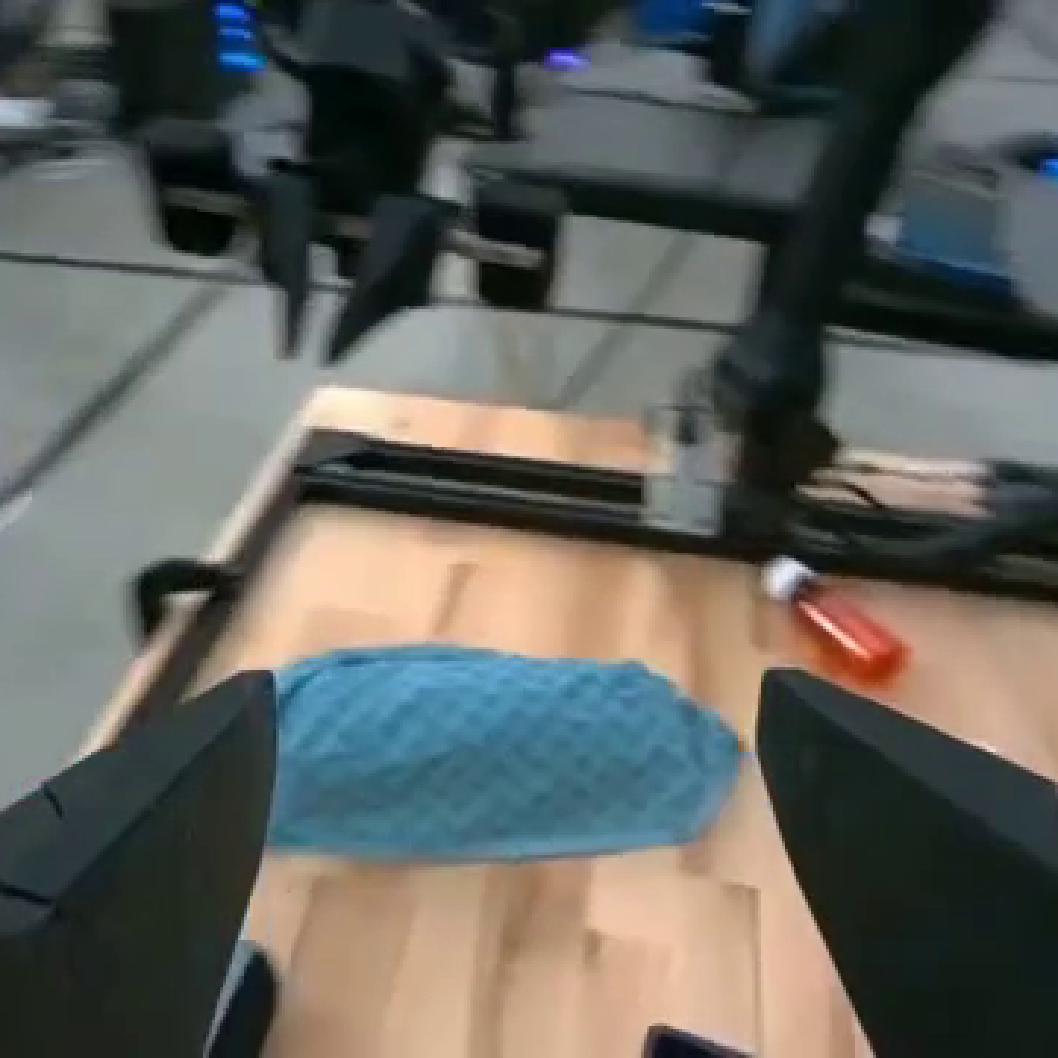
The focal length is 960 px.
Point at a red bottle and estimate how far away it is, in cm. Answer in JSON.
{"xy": [865, 650], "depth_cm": 61.7}
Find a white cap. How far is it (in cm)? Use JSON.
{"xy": [789, 574], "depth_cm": 67.4}
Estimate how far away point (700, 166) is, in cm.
100.9
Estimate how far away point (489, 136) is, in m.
1.071
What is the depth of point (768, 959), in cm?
47.9
